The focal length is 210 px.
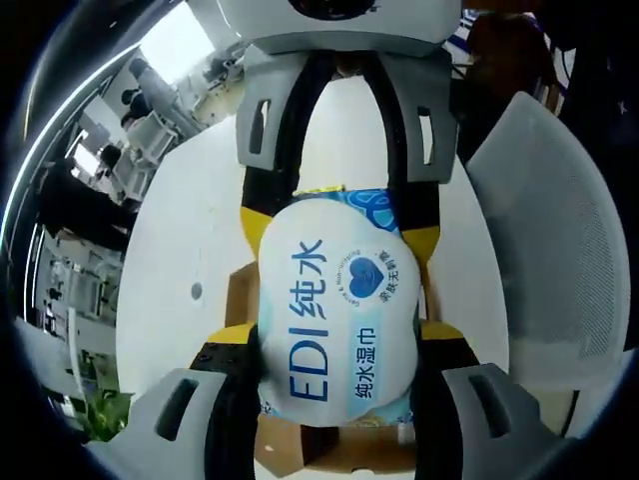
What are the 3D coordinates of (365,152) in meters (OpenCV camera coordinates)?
(0.081, -0.170, 0.429)

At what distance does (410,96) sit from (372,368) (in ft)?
0.366

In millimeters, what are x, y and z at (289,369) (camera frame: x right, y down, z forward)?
(-17, 60, 76)

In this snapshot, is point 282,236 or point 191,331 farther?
point 191,331

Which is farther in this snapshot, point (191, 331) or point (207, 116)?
point (207, 116)

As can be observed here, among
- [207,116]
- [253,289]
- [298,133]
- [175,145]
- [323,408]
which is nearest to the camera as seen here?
[323,408]

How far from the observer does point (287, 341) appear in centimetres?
8.1

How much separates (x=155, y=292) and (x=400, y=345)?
2.162 ft

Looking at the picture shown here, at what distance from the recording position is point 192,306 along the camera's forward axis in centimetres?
38.5

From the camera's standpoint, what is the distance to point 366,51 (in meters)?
0.065

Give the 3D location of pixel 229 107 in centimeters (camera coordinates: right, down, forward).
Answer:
(-152.3, -190.1, 257.5)

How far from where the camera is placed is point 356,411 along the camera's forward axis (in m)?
0.065

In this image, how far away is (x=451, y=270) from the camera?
28.7cm

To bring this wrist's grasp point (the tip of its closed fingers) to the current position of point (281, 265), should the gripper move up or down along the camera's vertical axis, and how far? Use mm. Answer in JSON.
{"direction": "up", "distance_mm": 35}

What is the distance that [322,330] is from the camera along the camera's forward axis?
80 millimetres

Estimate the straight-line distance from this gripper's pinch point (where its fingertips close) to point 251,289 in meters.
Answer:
0.265

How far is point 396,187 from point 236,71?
4653 millimetres

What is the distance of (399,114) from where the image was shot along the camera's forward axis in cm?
7.4

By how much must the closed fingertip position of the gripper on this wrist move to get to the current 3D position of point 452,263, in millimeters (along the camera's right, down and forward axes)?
(199, 0, 166)

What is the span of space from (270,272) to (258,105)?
0.079 meters

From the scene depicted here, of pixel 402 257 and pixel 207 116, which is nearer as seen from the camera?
pixel 402 257

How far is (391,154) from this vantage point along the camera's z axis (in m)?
0.088

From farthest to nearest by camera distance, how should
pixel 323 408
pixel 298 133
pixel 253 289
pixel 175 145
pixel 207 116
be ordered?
pixel 207 116, pixel 175 145, pixel 253 289, pixel 298 133, pixel 323 408

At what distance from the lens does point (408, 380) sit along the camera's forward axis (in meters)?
0.068

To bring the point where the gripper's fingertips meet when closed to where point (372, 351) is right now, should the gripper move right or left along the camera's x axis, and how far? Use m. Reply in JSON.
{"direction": "right", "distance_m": 0.020}

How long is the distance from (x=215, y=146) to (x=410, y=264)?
0.783 m
